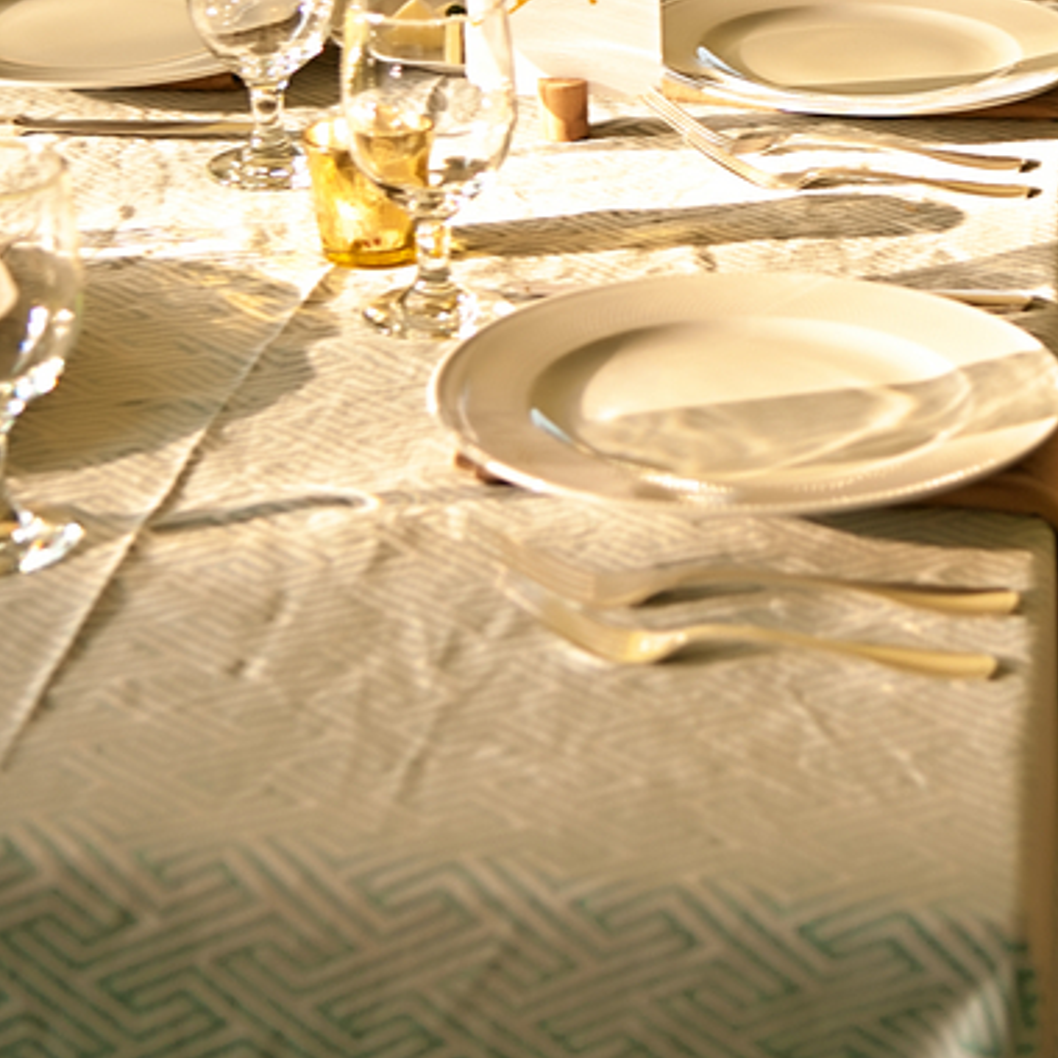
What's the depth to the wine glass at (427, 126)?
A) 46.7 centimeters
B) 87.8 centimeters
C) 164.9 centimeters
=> C
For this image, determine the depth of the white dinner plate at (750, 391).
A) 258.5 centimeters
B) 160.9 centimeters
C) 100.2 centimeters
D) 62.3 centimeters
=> B
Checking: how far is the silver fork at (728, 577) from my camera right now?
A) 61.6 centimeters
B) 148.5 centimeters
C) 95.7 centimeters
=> B
